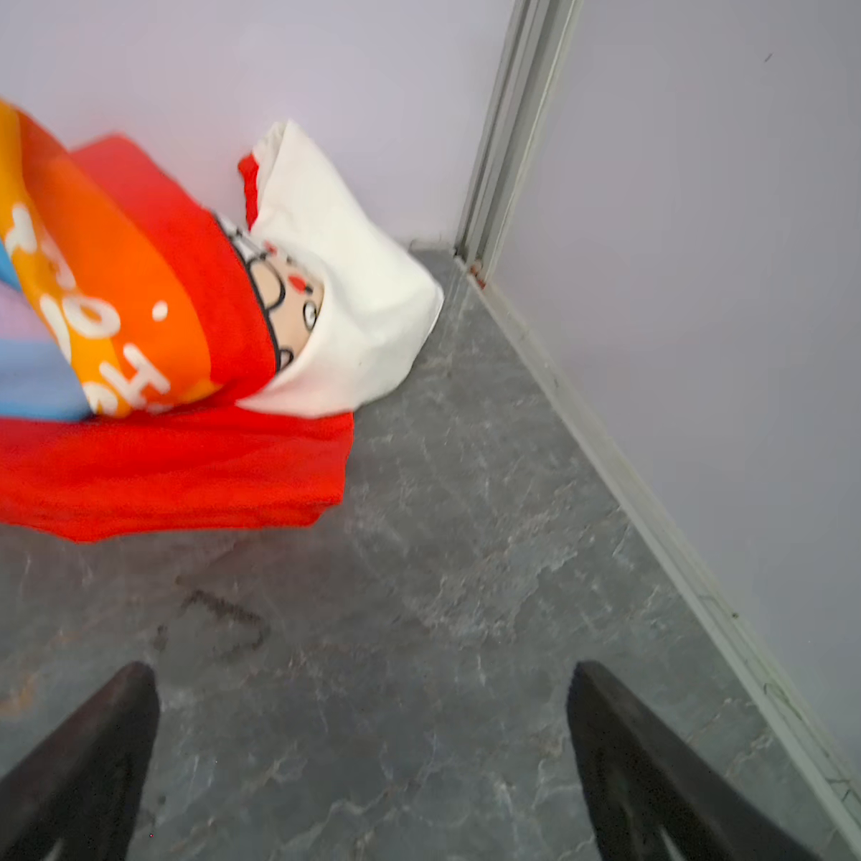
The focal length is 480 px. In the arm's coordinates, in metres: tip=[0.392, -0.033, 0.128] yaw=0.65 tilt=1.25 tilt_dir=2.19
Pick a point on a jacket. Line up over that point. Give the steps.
Jacket: pixel (113, 447)
Going straight down, the gripper lands at: (331, 801)
Offset right in the image ≈ -0.103 m
Offset up in the image ≈ 0.111 m
Image right, in the arm's axes = (cos(yaw), sin(yaw)) = (cos(0.65), sin(0.65)) = (0.796, 0.605)
Image up, in the arm's axes = (-sin(yaw), cos(yaw)) = (-0.605, 0.796)
Move = offset right · image right + offset up · image up = -0.103 · (0.796, 0.605) + 0.111 · (-0.605, 0.796) = (-0.149, 0.026) m
New position = tip + move = (0.392, -0.033) + (-0.149, 0.026) = (0.243, -0.007) m
Length of the move = √((-0.149)² + 0.026²) = 0.151 m
Lined up before moving (within 0.02 m)? 0.151 ≥ 0.02, so no
